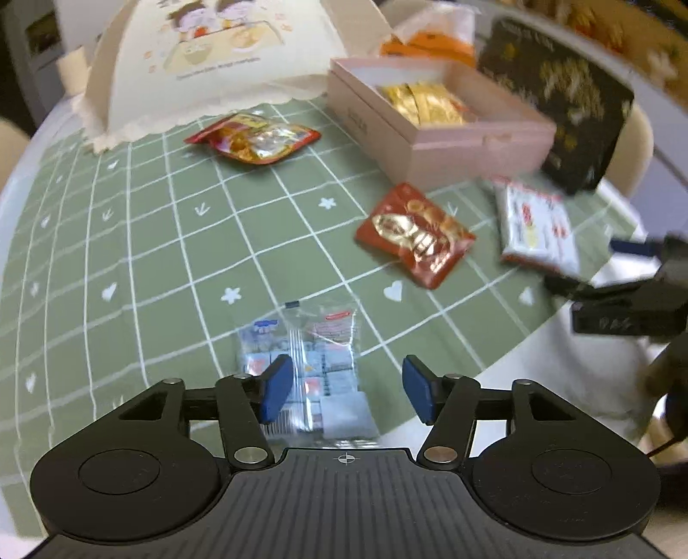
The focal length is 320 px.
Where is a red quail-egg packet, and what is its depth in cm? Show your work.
Location: (415, 234)
Edge pixels: (376, 207), (454, 265)
Span in the image = sqrt((454 - 376)^2 + (265 - 207)^2) = 97 px
Actual span ≈ 7.4 cm
Depth = focal length * actual span / span in the image = 320 * 7.4 / 97 = 24.4 cm
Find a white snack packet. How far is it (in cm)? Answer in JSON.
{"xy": [538, 228], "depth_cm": 23.8}
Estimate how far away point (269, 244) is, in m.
0.233
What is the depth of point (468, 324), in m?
0.204
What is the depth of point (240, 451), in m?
0.061
